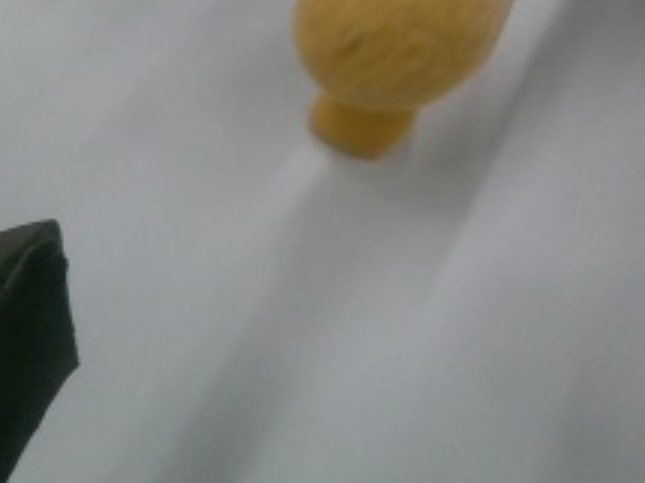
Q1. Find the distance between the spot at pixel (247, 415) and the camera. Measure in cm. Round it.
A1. 17 cm

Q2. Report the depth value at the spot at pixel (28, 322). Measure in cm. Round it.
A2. 8 cm

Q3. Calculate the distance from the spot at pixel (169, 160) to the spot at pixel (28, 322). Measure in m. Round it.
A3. 0.12 m

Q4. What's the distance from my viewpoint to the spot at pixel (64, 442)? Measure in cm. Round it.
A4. 16 cm

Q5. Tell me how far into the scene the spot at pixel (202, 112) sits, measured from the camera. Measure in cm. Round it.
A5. 20 cm

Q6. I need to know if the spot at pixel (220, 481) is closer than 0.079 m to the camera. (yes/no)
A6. no

